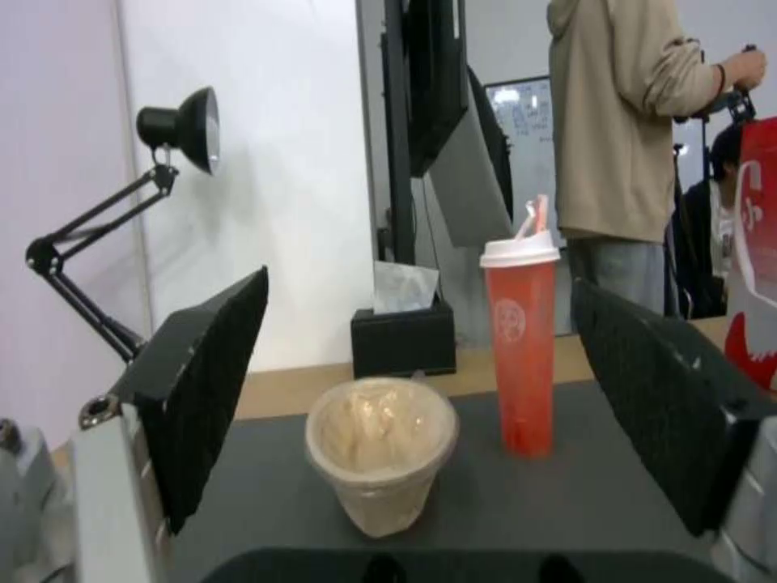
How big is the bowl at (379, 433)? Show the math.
Actual size ≈ 16.4 cm
Opposite edges: (342, 508), (407, 379)
Apparent size = √((407 − 342)² + (508 − 379)²) = 144 px
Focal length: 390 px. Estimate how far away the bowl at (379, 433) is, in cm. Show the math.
Distance = focal length × actual size ÷ apparent size = 390 × 16.4 ÷ 144 = 44.4 cm
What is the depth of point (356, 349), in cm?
74.8
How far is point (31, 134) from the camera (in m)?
0.870
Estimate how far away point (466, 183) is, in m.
1.963
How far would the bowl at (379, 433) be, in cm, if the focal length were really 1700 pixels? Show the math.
Distance = focal length × actual size ÷ apparent size = 1700 × 16.4 ÷ 144 = 193.6 cm
